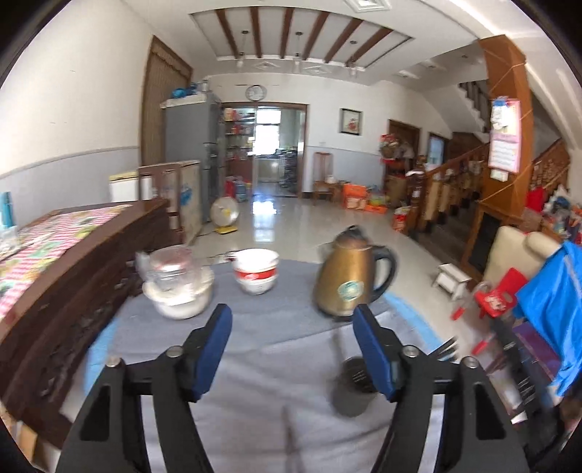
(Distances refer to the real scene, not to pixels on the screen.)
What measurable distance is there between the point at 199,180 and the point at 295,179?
9.221 ft

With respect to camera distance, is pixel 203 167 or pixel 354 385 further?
pixel 203 167

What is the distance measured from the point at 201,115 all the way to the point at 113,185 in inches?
60.23

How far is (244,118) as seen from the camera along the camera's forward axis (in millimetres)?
3943

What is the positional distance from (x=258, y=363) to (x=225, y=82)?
4849 mm

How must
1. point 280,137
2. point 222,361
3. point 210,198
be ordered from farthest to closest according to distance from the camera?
1. point 280,137
2. point 210,198
3. point 222,361

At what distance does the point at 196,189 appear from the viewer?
233.9cm

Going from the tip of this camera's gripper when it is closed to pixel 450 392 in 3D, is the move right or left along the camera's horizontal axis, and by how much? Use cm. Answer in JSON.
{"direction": "right", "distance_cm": 6.8}

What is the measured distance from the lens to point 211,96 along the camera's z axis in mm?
2288

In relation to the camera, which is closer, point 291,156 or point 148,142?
point 148,142

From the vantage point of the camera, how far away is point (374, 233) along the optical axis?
3018mm

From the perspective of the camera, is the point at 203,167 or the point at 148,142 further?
the point at 203,167

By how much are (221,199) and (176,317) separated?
7.279 feet

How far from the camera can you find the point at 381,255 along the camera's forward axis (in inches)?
21.26

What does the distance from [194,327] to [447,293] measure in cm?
206.2

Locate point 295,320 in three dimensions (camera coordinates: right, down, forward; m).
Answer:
(0.013, 0.180, 0.550)

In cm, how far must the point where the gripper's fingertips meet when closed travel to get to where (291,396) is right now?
32.4

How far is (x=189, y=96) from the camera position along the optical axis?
212.6 cm

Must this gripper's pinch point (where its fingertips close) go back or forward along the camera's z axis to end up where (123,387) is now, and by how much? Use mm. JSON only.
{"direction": "back", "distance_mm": 77}

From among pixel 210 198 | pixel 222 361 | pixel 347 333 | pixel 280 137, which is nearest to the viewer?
pixel 222 361

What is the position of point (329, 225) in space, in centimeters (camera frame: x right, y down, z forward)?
(55.9, -36.1, 320.5)

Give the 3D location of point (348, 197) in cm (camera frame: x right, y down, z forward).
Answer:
(111.3, -101.1, 412.9)

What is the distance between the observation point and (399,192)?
4246 millimetres

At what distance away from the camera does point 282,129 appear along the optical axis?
4330mm

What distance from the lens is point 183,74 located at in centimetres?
240.5

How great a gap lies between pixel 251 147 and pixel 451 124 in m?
4.961

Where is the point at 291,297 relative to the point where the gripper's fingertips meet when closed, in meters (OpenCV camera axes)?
(0.002, 0.103, 0.504)
